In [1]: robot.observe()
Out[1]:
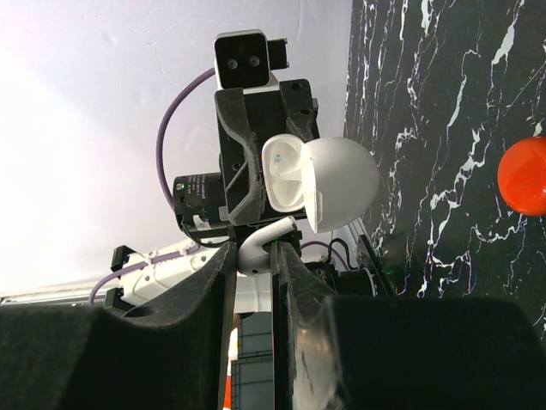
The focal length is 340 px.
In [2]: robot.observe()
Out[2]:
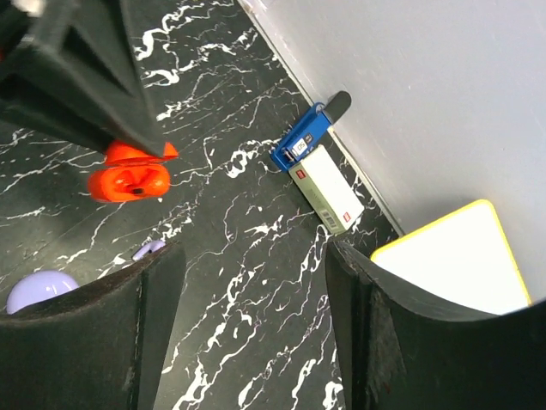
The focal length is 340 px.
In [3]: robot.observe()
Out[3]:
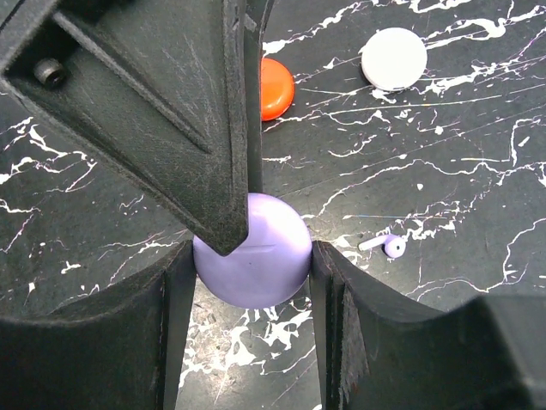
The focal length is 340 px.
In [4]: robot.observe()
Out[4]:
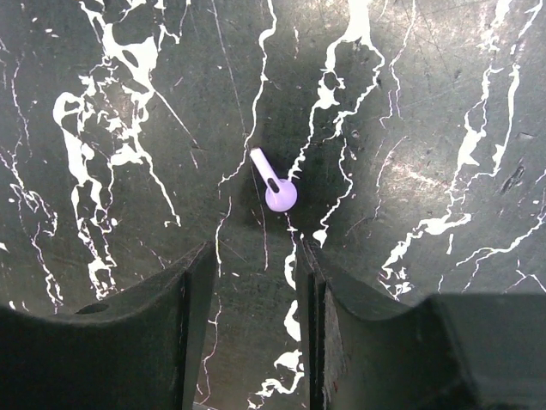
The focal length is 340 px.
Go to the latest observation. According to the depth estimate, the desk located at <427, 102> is 14.1 cm from the camera.
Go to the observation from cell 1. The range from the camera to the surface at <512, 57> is 23.7 cm.
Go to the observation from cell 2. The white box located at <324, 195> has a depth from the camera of 45.1 cm.
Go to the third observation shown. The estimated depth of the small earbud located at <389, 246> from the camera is 24.3 cm.
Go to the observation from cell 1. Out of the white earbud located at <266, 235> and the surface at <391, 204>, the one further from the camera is the surface at <391, 204>.
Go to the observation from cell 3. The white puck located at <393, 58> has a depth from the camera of 26.0 cm.
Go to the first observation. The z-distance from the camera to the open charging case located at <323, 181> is 13.7 cm.
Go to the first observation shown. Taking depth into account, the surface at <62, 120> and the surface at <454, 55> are 67.9 cm apart.
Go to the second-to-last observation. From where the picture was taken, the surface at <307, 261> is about 13.6 cm away.
